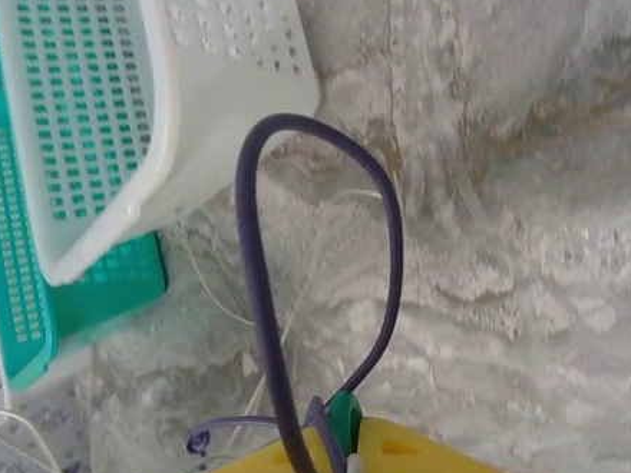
[request] How far into the scene is the surface at (582, 165), counting from the camera? Report lengths in centimetres.
[reply] Roughly 18.8 centimetres.
[request] At what distance from the camera does the surface at (475, 287) appear? Report lengths in centimetres.
[reply] Roughly 22.9 centimetres.
[request] From where this photo was taken, how far away is the surface at (62, 267)? Report lengths in centimetres.
[reply] Roughly 34.8 centimetres.
[request] Camera-to-surface at (611, 220) range? Report lengths in centimetres.
[reply] Roughly 18.2 centimetres.
